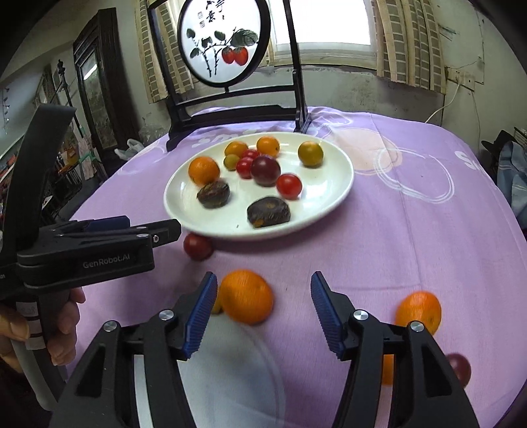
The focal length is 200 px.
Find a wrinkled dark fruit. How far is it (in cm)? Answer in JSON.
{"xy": [269, 210], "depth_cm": 19.8}
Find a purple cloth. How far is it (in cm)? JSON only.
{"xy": [423, 219], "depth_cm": 19.1}
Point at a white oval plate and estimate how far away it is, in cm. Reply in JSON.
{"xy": [328, 183], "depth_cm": 25.6}
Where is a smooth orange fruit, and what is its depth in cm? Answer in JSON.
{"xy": [246, 296], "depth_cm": 14.0}
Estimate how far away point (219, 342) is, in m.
0.146
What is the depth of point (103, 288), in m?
0.194
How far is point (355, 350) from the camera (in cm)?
6.2
